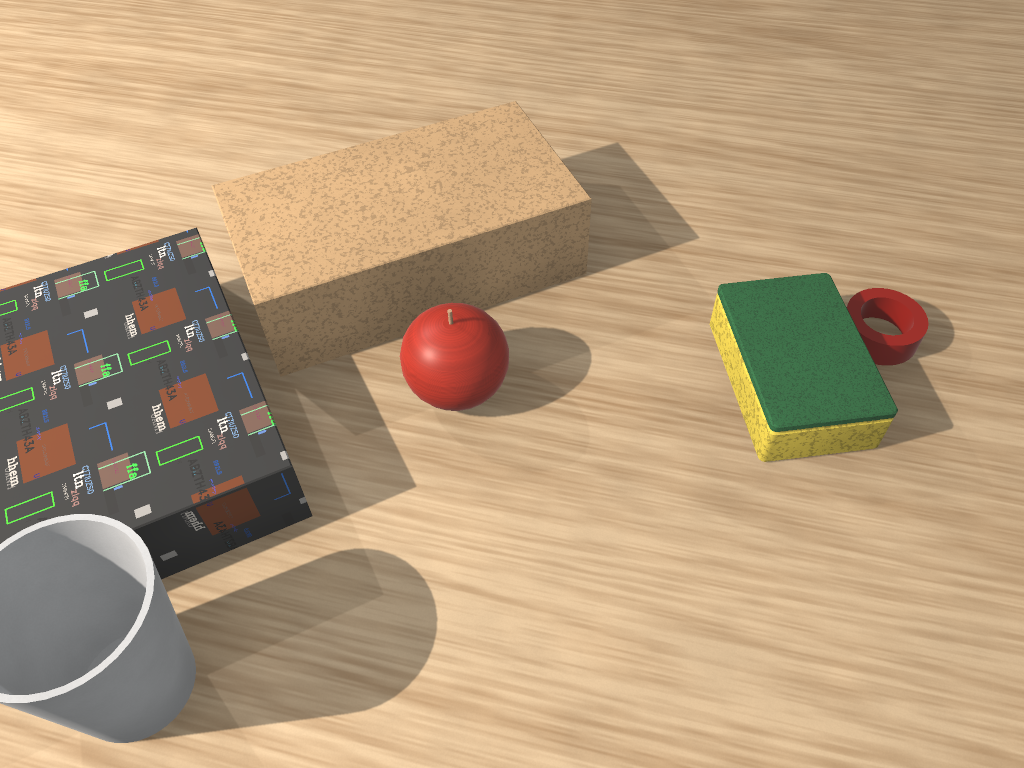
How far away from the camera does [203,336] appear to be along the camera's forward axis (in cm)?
49.4

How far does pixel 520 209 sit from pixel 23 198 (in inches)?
15.56

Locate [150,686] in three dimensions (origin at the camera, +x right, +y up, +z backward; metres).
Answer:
(-0.156, -0.131, -0.373)

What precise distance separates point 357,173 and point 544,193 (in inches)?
4.83

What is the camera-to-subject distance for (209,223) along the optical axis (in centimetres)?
63.3

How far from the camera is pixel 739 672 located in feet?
1.386

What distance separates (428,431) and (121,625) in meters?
0.191

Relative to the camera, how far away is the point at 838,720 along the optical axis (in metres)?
0.408

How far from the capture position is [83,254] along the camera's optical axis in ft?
2.018

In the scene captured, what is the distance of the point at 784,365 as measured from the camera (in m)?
0.493

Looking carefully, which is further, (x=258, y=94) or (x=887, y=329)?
(x=258, y=94)

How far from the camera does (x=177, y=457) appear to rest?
44.3 centimetres

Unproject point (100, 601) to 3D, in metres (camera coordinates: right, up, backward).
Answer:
(-0.197, -0.104, -0.413)

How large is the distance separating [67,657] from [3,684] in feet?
0.184

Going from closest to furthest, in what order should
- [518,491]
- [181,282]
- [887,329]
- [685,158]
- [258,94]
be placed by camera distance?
1. [518,491]
2. [181,282]
3. [887,329]
4. [685,158]
5. [258,94]

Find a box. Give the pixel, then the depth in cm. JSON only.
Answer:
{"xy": [403, 232], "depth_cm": 52.4}

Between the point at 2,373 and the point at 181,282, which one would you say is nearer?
the point at 2,373

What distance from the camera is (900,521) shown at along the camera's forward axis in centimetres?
47.2

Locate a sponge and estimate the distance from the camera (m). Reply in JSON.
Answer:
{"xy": [799, 368], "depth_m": 0.492}
